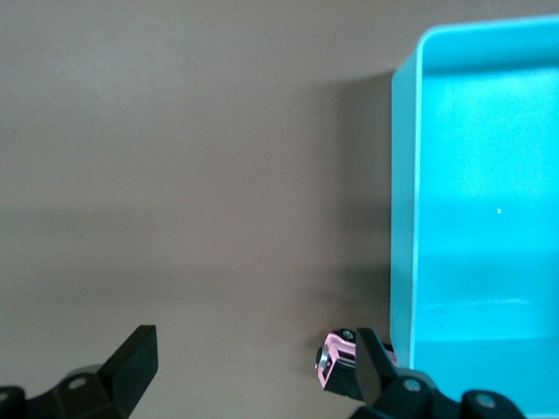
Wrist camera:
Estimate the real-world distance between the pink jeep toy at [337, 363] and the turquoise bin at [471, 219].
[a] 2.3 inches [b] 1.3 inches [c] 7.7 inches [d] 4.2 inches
c
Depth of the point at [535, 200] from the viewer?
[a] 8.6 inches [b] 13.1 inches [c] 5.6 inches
b
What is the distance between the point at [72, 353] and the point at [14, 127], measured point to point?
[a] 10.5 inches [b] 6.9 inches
a
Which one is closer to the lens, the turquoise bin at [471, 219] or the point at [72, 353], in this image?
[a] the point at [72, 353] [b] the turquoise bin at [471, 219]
b
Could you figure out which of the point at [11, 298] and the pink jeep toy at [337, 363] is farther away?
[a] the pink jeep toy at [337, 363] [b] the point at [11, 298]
b
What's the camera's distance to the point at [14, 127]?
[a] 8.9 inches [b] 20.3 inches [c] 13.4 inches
c
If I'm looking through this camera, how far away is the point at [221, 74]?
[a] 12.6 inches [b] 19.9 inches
a
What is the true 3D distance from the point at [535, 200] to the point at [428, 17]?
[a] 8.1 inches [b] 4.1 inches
a
